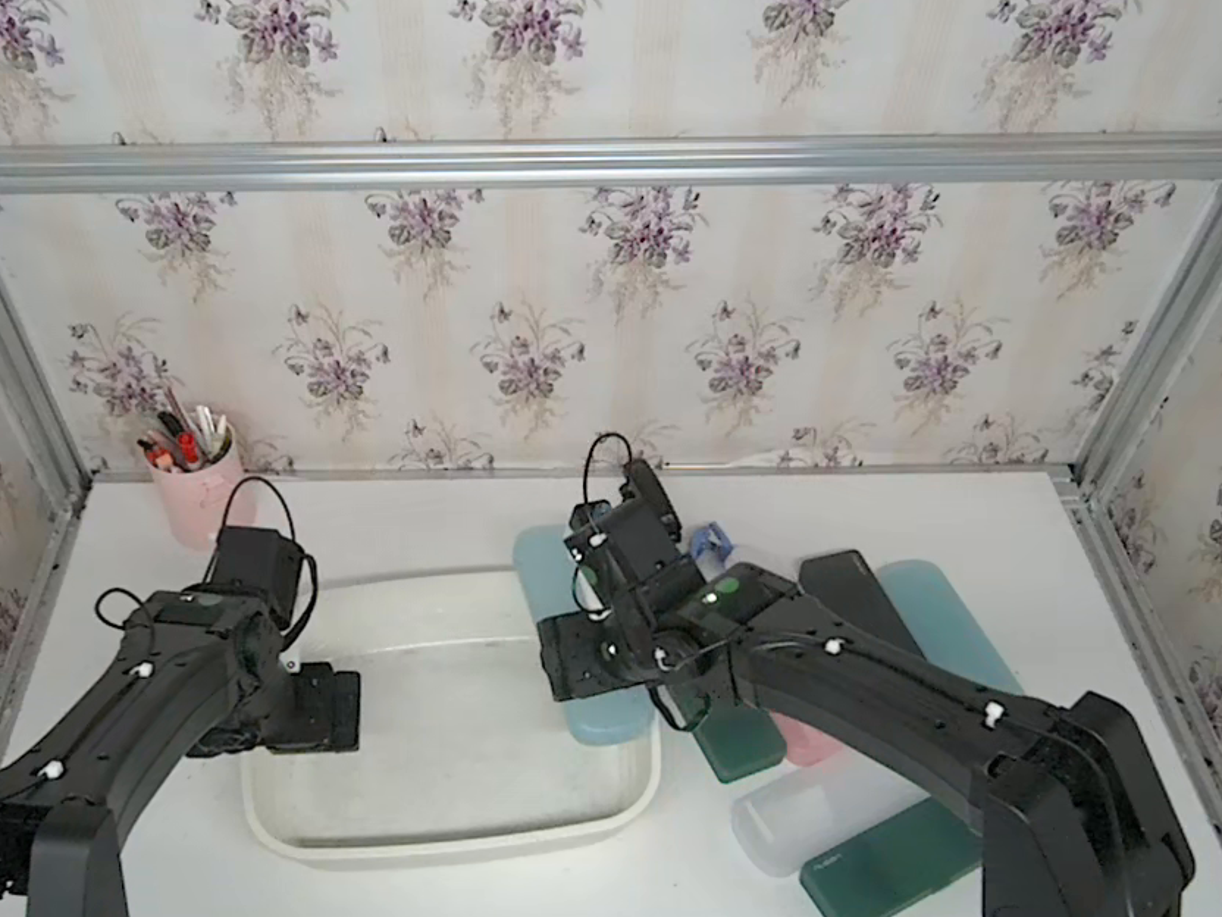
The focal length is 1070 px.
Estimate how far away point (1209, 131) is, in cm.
98.0
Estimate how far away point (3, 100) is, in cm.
93.4
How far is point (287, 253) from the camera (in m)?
1.052
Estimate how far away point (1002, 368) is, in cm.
118.2
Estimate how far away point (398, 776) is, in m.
0.985
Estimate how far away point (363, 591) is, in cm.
103.2
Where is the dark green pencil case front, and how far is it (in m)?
(861, 883), 0.909 m
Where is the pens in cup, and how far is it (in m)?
(172, 444), 1.096 m
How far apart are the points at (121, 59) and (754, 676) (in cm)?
74.7
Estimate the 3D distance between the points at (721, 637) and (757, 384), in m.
0.619
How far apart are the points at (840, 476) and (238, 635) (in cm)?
82.9
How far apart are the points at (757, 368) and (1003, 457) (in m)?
0.338
